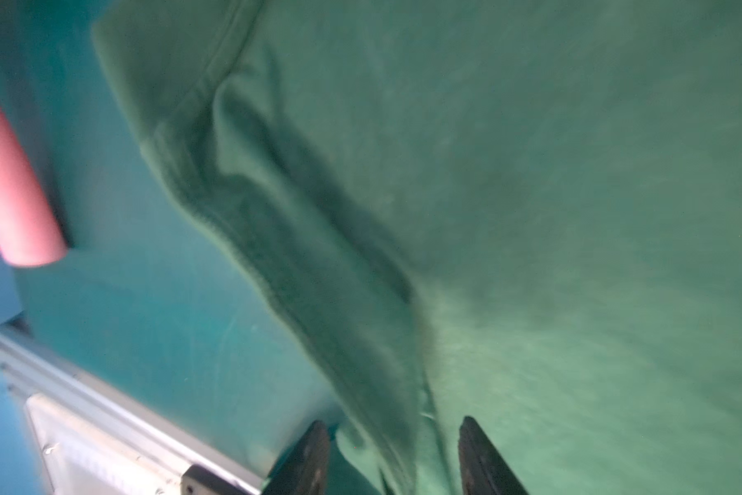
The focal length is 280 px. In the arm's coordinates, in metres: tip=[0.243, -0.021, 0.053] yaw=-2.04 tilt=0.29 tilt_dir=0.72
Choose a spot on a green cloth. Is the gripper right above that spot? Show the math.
Green cloth: pixel (490, 188)
Where the gripper would land: (414, 339)
Gap right in the image ~ 0.027 m
Gap up in the image ~ 0.068 m
Image right, in the arm's axes = (cos(yaw), sin(yaw)) = (cos(-2.04), sin(-2.04)) = (-0.452, -0.892)
Image up, in the arm's axes = (-sin(yaw), cos(yaw)) = (0.892, -0.452)
Move = gap right * image right + gap up * image up = 0.027 * (-0.452, -0.892) + 0.068 * (0.892, -0.452) = (0.048, -0.055) m
Goal = tip + move = (0.243, -0.021) + (0.048, -0.055) = (0.291, -0.076) m
Length of the move = sqrt(0.048**2 + (-0.055)**2) = 0.073 m
Lined up (within 0.02 m)? 0.073 >= 0.02, so no
